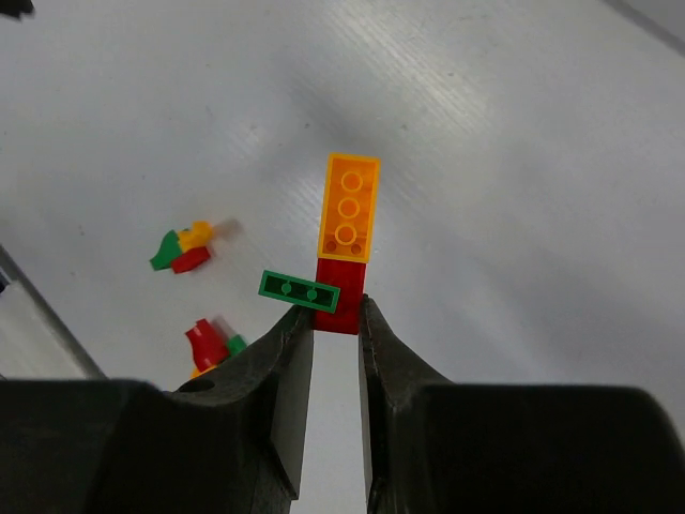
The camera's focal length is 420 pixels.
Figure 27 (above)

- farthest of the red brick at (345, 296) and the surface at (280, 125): the surface at (280, 125)
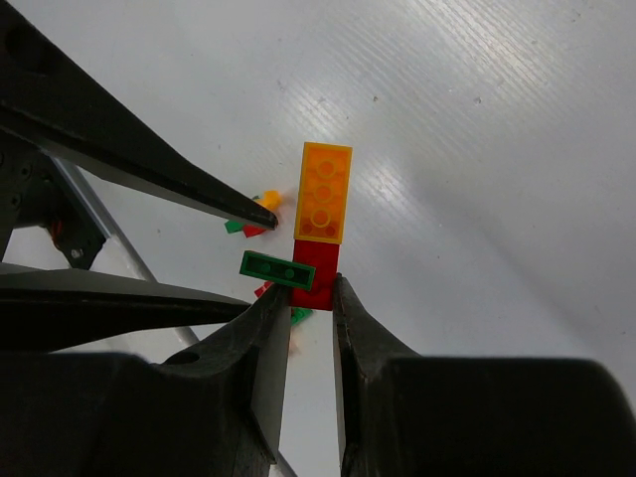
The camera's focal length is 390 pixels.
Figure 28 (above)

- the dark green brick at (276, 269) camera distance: 13.0 centimetres
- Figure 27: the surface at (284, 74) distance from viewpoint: 27.2 centimetres
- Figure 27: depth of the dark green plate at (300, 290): 12.9 centimetres
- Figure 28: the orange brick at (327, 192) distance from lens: 12.8 centimetres
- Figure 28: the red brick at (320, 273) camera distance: 13.6 centimetres
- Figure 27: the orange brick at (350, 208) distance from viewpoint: 12.6 centimetres
